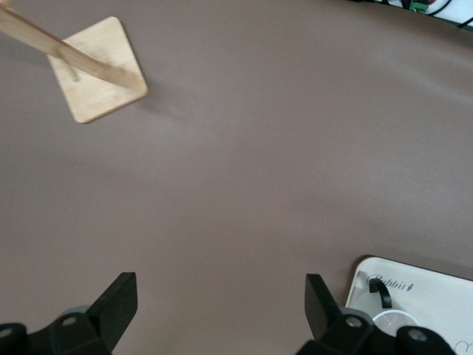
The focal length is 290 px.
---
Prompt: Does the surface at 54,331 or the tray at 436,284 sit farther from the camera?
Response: The tray at 436,284 sits farther back.

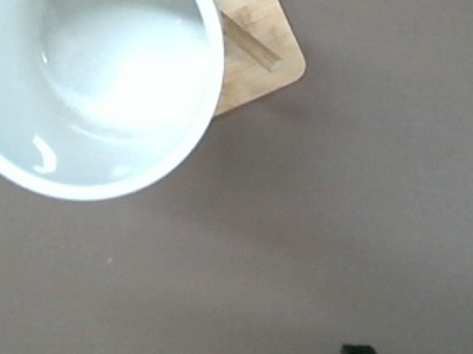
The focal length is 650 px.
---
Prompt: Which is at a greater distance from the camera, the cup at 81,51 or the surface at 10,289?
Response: The surface at 10,289, by depth.

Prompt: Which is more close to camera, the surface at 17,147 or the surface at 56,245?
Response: The surface at 17,147 is closer.

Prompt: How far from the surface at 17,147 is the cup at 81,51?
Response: approx 2.6 inches

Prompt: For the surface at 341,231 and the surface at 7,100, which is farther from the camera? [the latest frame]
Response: Looks like the surface at 341,231.

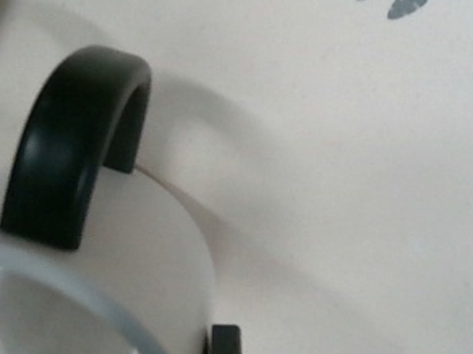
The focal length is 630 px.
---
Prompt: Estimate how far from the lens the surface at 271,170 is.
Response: Looks like 7.3 inches.

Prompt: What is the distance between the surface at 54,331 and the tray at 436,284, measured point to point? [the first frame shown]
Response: Estimated: 25.3 inches.

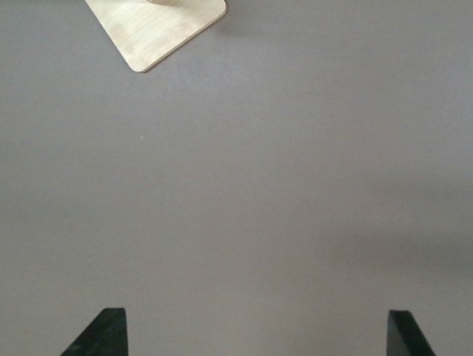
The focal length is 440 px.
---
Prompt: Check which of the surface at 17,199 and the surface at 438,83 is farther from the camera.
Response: The surface at 17,199 is further away.

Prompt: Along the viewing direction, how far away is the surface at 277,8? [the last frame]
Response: About 23.5 inches.

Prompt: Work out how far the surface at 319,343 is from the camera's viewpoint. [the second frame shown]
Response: Around 21.1 inches.

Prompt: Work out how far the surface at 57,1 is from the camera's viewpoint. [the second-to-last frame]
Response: Somewhere near 6.7 inches.

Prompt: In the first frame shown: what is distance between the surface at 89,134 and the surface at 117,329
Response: They're about 21.2 inches apart.

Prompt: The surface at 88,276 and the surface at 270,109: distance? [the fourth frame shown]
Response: The distance is about 14.6 inches.

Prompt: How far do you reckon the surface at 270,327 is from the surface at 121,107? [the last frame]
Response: Around 15.3 inches, point to point.

